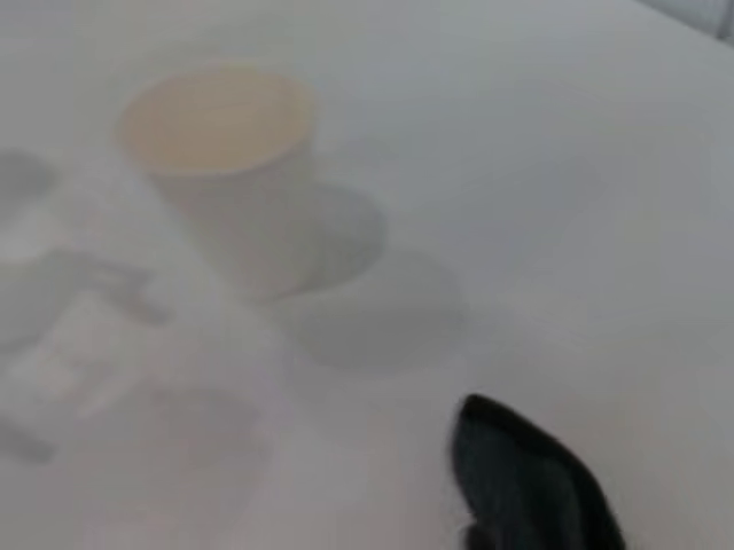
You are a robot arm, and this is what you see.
distance from camera to the spot at pixel (461, 517): 10 inches
farther from lens, the spot at pixel (203, 268) or the spot at pixel (182, 40): the spot at pixel (182, 40)
the spot at pixel (639, 41) depth value: 17 inches
